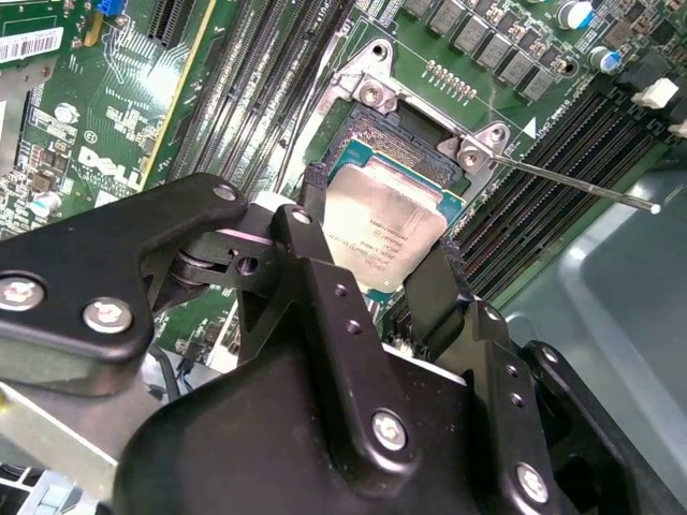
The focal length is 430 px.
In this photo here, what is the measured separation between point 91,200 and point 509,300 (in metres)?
0.200

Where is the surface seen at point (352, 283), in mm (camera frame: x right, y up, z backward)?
(2, -6, -90)

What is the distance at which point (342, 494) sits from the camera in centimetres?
5.7

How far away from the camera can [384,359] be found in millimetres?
75

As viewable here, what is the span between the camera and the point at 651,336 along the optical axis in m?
0.147

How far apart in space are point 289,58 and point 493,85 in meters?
0.075

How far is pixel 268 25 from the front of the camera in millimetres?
146

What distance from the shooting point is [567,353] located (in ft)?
0.559

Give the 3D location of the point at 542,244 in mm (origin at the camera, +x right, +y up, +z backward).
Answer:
(90, 5, -189)

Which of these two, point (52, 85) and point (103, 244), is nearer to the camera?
point (103, 244)

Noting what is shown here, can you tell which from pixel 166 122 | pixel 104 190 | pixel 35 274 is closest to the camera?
pixel 35 274

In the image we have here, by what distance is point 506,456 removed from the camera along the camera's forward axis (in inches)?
2.69

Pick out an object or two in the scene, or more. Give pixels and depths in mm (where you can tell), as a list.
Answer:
- socket (404, 140): 165 mm
- thin lever (569, 184)
- cpu (383, 221): 144 mm

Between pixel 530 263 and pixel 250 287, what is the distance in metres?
0.142

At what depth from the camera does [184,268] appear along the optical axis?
0.098m

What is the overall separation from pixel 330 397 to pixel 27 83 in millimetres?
135

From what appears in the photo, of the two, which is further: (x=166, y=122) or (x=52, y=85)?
(x=52, y=85)

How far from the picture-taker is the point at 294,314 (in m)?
0.089
